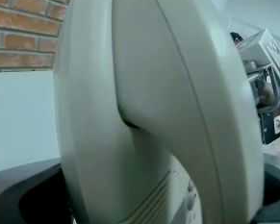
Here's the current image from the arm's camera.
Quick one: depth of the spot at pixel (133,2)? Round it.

I'd say 2 in.

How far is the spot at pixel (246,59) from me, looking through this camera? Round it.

Roughly 6 in.

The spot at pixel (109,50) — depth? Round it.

About 3 in.

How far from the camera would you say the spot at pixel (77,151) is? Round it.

Looks like 3 in.

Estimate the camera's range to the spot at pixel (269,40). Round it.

Approximately 5 in.

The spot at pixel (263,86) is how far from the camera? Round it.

The spot at pixel (263,86) sits about 5 in away.

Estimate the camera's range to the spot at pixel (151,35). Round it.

The depth is 2 in.

